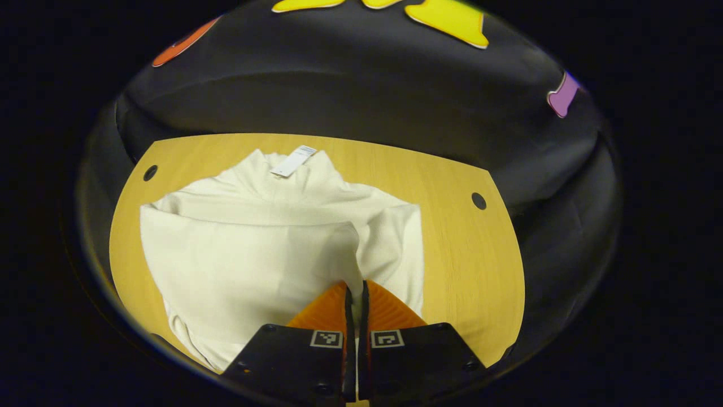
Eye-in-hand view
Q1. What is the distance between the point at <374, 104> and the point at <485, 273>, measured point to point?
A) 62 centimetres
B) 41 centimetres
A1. B

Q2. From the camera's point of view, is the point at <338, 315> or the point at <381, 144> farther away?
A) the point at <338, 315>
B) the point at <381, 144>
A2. B

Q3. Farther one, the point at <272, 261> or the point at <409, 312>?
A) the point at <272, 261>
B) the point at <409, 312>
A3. A

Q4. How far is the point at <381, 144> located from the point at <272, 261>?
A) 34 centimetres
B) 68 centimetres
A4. A

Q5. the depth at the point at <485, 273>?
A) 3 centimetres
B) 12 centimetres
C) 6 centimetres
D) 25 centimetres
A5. D

